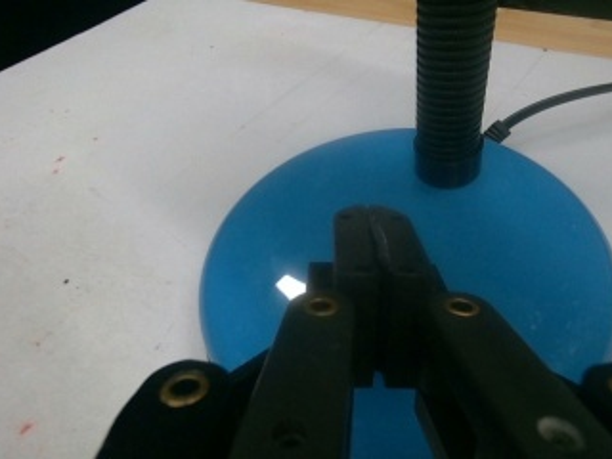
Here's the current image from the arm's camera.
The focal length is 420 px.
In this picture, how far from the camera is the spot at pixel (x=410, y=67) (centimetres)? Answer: ~26.8 cm
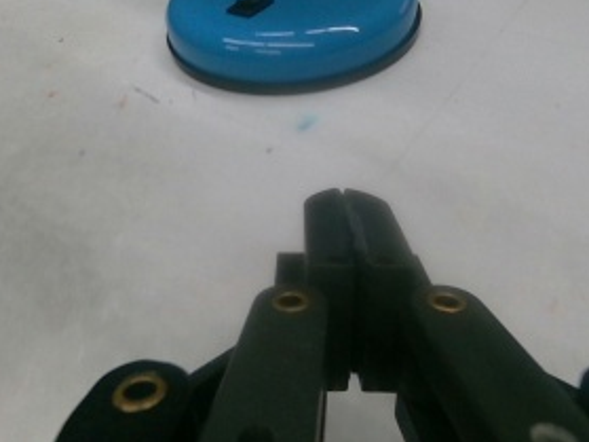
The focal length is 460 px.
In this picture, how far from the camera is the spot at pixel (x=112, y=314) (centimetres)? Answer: ~14.9 cm
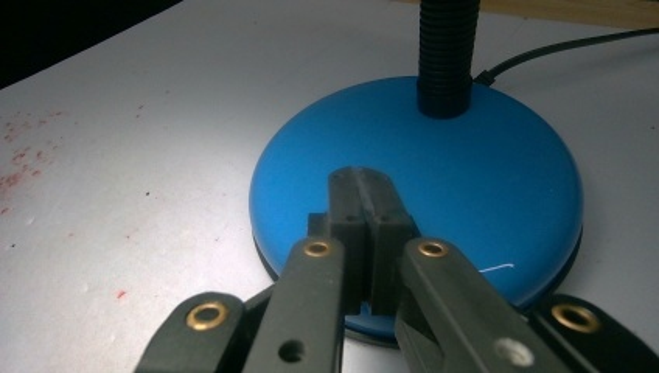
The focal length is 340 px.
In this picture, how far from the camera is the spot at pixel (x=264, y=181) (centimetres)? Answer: ~15.0 cm
